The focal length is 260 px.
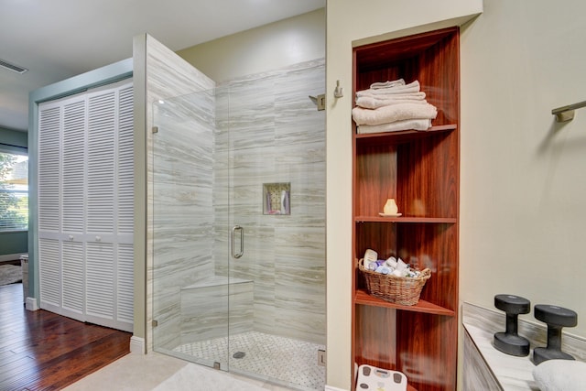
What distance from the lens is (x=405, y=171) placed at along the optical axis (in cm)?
157

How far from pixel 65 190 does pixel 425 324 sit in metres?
3.47

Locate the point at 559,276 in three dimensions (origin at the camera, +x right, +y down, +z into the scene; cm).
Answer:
(101, 31, 97)

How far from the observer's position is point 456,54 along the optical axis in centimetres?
130

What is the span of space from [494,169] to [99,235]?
10.3ft

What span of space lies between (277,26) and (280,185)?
154 cm

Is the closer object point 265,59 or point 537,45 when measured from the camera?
point 537,45

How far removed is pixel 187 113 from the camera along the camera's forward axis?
2309 mm

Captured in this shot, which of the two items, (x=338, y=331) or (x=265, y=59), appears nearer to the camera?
(x=338, y=331)

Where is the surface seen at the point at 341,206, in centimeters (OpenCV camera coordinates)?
(26, 6, 141)

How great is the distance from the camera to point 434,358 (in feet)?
4.60

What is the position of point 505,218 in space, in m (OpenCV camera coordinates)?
(0.94, 0.10, 1.12)

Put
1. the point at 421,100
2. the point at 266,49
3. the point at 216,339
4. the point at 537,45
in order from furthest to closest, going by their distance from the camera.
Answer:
the point at 266,49, the point at 216,339, the point at 421,100, the point at 537,45

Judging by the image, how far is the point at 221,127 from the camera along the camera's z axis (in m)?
2.37

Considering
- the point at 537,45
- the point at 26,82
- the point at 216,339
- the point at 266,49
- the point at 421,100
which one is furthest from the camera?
the point at 26,82

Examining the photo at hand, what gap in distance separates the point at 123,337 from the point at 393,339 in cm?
229

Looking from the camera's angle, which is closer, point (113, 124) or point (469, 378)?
point (469, 378)

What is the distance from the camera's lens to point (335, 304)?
4.65 feet

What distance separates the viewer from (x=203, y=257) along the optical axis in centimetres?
237

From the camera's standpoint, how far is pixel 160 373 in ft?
5.87

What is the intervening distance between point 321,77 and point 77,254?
115 inches

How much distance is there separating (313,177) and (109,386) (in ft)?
6.55

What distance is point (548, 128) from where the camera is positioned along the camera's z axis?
100 centimetres
